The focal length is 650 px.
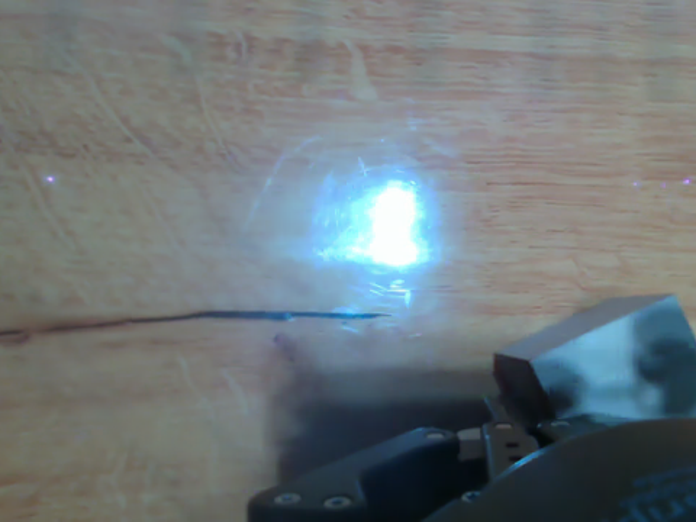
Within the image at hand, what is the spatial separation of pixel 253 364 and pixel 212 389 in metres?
0.017

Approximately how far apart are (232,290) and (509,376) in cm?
10.6

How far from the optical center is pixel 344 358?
9.52 inches

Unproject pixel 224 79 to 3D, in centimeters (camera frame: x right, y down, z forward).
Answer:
(-4.6, -6.8, 24.9)

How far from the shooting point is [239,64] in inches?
9.83

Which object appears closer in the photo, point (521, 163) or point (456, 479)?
point (456, 479)

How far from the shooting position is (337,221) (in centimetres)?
24.5

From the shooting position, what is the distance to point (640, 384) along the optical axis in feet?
0.567

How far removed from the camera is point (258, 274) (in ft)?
0.801

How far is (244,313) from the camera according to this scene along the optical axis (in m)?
0.243

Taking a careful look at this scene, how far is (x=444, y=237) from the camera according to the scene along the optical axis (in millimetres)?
245

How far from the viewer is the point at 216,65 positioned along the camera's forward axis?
0.819ft

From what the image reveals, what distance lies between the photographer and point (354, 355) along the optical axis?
242 mm

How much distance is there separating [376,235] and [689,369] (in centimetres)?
11.6

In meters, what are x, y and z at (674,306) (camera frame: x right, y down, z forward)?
(0.092, 0.013, 0.179)

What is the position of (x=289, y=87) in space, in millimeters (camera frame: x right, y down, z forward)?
(-22, -65, 249)

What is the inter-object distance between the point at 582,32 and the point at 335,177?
0.368ft

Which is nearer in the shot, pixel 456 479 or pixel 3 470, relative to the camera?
pixel 456 479

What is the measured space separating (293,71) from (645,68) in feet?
0.449

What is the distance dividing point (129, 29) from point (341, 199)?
0.100 metres

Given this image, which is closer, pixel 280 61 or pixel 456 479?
pixel 456 479
